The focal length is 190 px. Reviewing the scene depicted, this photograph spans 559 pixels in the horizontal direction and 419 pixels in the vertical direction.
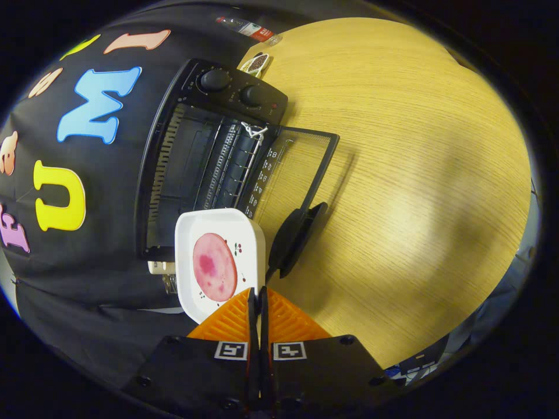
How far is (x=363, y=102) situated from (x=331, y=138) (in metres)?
0.099

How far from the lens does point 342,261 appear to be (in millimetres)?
190

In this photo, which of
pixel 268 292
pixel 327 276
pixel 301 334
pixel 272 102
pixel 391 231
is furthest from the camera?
pixel 272 102

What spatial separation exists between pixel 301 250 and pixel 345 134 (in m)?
0.172

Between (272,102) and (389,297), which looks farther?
(272,102)

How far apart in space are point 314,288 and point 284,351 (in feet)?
0.529

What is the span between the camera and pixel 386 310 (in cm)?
14.0

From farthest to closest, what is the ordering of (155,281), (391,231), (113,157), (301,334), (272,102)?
(155,281), (113,157), (272,102), (391,231), (301,334)

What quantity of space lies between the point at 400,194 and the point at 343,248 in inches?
3.56

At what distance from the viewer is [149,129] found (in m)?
0.470

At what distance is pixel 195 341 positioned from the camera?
2.18 inches

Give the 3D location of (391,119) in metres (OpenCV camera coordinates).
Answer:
(0.135, -0.120, 0.164)

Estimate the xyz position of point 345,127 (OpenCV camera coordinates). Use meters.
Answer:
(0.087, -0.119, 0.208)

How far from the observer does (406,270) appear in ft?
0.457

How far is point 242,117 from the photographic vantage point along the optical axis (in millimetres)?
228

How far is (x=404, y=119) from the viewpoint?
15.2cm

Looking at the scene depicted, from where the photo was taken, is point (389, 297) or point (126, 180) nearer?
point (389, 297)

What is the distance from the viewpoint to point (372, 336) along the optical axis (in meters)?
0.137

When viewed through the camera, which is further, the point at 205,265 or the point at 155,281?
the point at 155,281

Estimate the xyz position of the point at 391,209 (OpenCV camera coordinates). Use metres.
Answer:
(0.111, 0.000, 0.163)

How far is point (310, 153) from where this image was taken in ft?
0.780

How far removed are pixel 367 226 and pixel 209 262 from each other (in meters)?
0.171

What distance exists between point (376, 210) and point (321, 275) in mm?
104
